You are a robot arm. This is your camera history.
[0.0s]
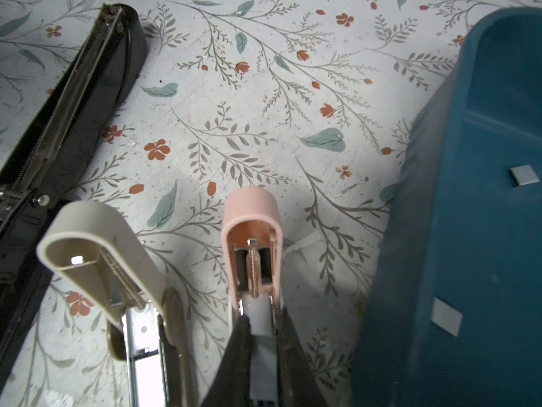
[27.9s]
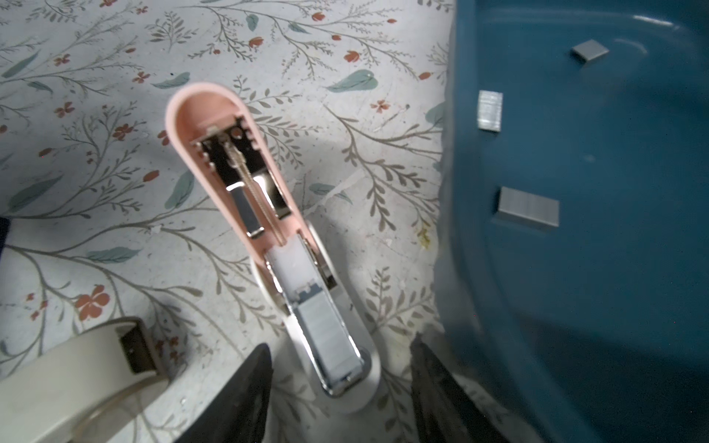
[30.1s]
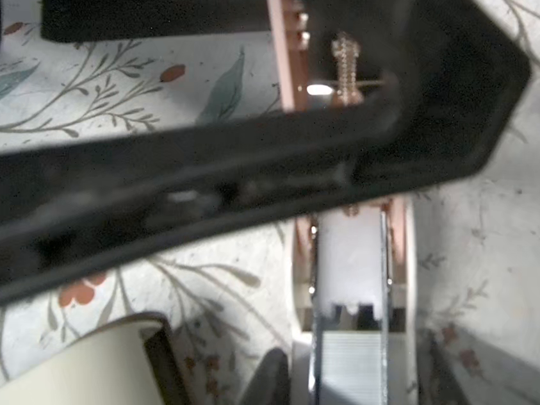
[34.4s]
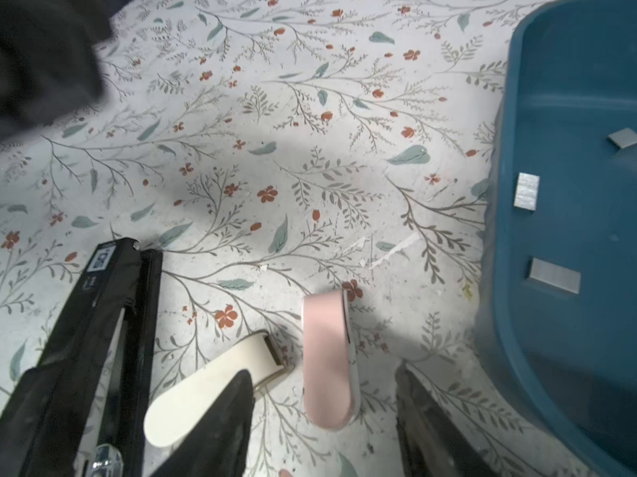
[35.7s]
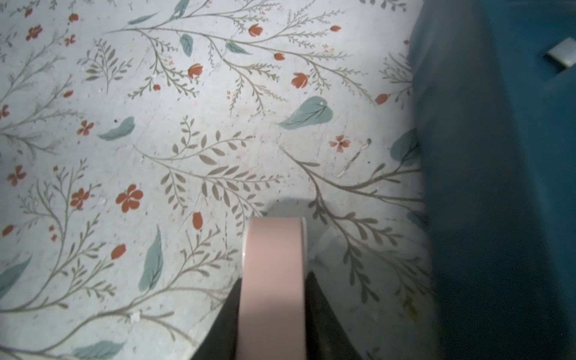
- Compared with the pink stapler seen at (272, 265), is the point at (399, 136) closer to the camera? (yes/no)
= No.
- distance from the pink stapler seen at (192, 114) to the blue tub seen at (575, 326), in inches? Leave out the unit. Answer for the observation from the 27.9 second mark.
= 5.8
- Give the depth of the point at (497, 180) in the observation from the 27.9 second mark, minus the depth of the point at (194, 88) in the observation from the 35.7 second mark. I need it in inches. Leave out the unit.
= -0.9
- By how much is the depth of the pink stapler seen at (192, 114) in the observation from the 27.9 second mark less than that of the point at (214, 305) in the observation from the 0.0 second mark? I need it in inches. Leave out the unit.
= 2.5
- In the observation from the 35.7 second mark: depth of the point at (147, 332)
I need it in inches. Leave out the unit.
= 4.1
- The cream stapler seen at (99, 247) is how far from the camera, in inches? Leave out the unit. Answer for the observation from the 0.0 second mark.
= 3.0
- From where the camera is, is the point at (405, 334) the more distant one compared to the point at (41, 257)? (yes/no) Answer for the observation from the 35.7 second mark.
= No.
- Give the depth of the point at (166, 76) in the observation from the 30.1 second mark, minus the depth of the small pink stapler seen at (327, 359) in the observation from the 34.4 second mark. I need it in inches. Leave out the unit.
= 1.1
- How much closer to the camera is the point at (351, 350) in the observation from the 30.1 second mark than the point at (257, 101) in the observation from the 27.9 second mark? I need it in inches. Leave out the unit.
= 3.0
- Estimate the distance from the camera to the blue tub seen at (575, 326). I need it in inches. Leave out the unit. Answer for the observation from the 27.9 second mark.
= 3.7
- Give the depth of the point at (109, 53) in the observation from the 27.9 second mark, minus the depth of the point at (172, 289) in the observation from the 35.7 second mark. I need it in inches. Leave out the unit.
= 3.7
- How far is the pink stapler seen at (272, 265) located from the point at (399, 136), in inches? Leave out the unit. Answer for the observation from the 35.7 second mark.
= 3.8
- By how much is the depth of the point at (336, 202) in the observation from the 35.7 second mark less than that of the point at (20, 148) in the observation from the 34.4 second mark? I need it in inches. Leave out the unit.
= 8.6
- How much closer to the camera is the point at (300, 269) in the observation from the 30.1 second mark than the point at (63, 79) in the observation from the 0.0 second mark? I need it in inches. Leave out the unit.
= 1.8
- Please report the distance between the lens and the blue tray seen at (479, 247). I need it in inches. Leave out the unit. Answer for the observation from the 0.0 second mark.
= 5.9
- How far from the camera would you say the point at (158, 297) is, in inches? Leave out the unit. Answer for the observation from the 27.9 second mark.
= 4.6
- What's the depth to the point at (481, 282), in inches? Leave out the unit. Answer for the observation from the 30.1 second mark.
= 4.0
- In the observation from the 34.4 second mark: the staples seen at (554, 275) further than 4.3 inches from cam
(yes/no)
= Yes.
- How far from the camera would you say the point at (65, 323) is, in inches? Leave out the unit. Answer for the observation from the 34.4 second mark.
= 6.1
